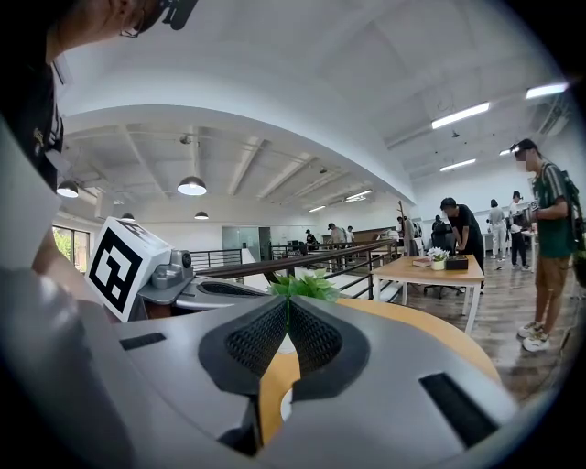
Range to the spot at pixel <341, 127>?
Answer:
5.7 ft.
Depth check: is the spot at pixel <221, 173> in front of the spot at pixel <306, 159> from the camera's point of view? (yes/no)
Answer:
No.
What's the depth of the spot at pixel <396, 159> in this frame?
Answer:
11.2 ft.
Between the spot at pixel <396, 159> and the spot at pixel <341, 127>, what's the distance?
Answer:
10.2 ft.
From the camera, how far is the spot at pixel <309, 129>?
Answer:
4.4 ft.
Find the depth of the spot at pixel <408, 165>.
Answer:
12.0 ft.
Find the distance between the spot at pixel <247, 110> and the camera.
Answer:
3.1 ft.
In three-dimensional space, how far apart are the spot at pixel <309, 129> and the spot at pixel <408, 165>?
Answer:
15.3 ft.
